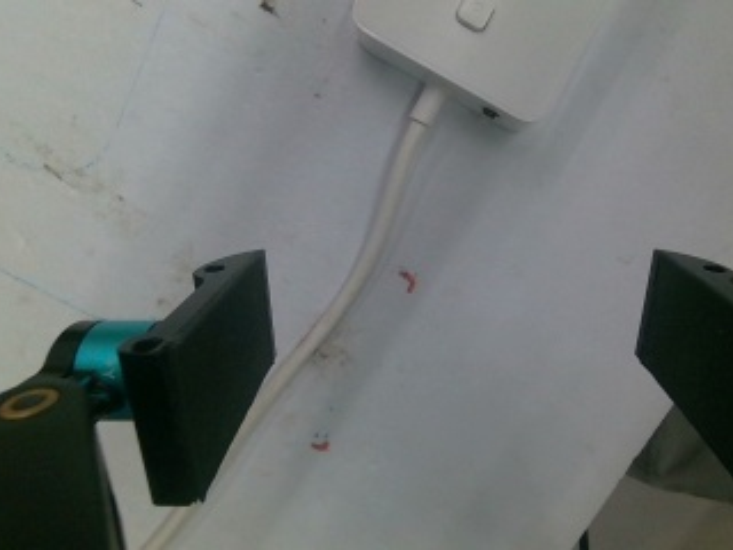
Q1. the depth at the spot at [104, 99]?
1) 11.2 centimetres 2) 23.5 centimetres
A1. 2) 23.5 centimetres

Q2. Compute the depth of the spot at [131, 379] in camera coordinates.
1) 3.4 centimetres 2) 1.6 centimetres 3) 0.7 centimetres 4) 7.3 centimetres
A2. 4) 7.3 centimetres

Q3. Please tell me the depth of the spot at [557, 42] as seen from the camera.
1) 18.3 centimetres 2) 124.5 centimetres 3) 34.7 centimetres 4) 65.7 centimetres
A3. 1) 18.3 centimetres

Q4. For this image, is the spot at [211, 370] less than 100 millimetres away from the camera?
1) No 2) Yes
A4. 2) Yes

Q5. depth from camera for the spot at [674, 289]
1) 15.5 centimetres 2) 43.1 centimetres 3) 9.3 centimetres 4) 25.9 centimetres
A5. 3) 9.3 centimetres

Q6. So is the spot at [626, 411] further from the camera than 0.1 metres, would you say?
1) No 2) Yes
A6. 2) Yes

